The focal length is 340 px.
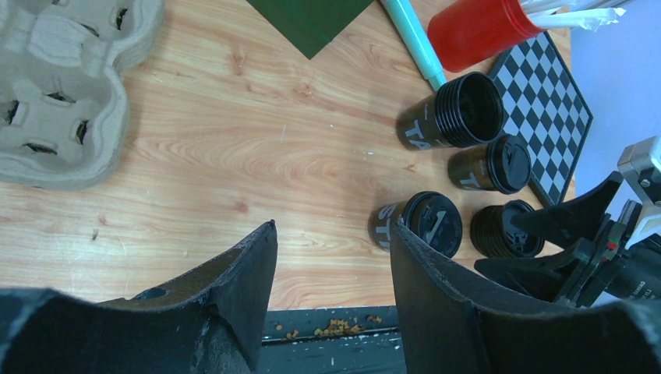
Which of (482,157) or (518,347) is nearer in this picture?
(518,347)

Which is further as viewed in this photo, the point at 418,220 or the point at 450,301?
the point at 418,220

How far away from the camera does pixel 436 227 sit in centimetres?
39.8

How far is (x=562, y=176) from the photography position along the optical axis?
27.79 inches

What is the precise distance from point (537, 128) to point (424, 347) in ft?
2.332

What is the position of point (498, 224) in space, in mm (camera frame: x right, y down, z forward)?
(251, 53, 519)

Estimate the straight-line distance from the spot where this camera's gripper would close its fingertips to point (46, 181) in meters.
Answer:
0.222

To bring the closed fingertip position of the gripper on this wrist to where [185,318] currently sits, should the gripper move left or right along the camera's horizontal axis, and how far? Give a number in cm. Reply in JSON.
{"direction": "left", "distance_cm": 2.4}

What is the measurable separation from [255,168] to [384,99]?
0.748 feet

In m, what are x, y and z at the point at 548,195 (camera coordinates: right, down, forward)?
(0.426, 0.010, 0.671)

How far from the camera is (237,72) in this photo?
394 mm

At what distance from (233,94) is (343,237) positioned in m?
0.223

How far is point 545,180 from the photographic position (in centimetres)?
67.1

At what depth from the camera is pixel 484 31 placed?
19.28 inches

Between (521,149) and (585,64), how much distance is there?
0.559m

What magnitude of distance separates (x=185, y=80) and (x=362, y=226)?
0.918 feet

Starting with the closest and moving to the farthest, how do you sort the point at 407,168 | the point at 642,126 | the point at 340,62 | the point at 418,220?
the point at 418,220
the point at 340,62
the point at 407,168
the point at 642,126

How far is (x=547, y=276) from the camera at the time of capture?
28.9 cm

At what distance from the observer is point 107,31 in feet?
0.967

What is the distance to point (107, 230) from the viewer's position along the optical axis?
1.038ft

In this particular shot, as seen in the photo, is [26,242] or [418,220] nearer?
[26,242]

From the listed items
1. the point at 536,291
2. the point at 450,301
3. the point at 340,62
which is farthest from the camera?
the point at 340,62

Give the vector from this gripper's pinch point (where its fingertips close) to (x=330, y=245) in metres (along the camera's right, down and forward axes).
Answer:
(-0.007, 0.054, 0.286)

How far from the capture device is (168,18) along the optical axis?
1.183ft

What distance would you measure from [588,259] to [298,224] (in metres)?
0.289

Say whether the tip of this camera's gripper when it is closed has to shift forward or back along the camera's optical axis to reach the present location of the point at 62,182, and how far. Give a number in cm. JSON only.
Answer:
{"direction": "forward", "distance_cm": 9.0}

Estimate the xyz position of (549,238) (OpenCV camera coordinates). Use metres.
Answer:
(0.245, 0.055, 0.383)
